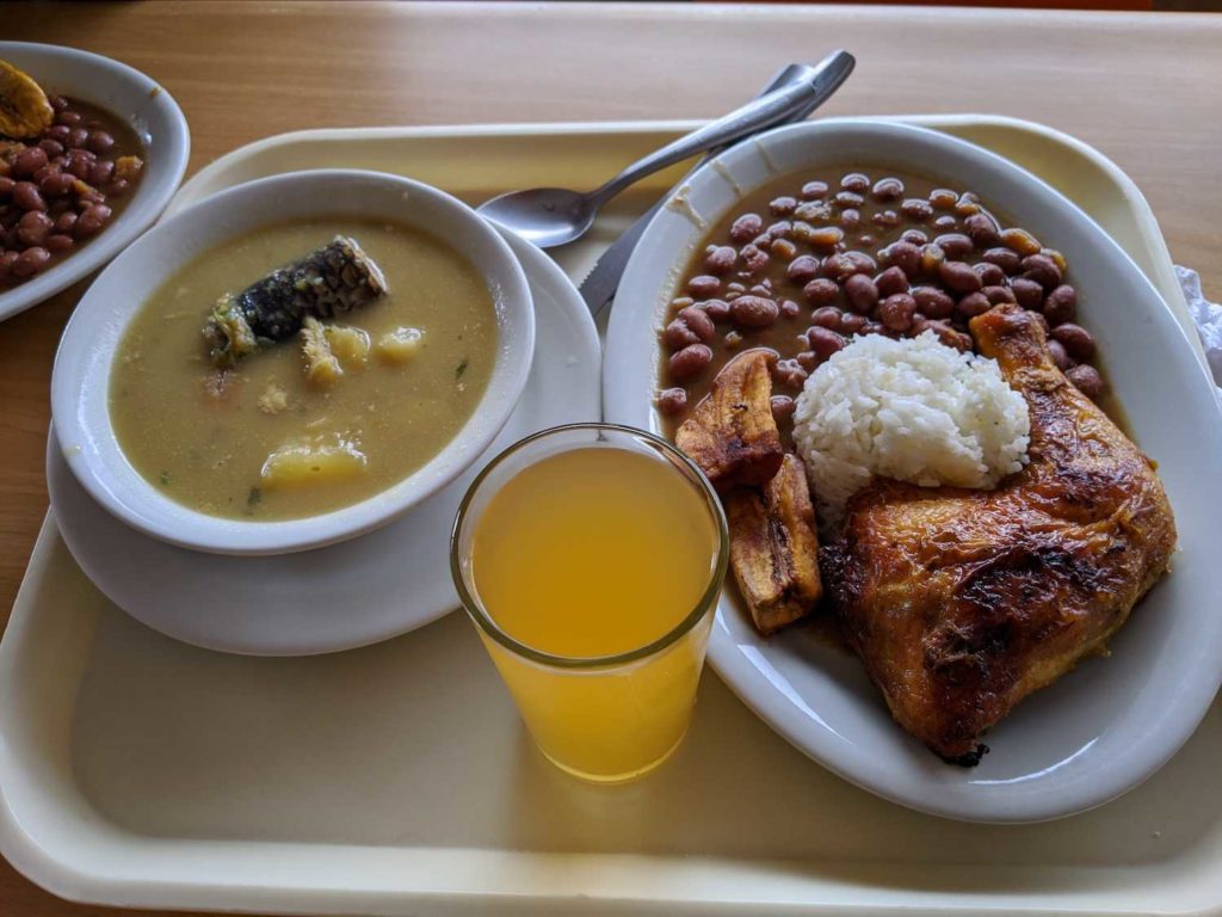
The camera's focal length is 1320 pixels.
What size is the drinking glass @ x=597, y=688 along its longest edge? [inches]
=> 4.1 inches
Tell me the distance between the camera and the drinking glass @ x=597, y=688. [inches]
=> 14.4 inches
I'd like to know the width of the drinking glass @ x=597, y=688. [inches]
=> 2.6 inches
How wide is the glass of orange juice @ x=594, y=590, for grasping purposes? [inches]
=> 3.0 inches
Across, is the roasted chicken piece @ x=1001, y=559 bigger than 2 inches? (Y/N)
=> Y
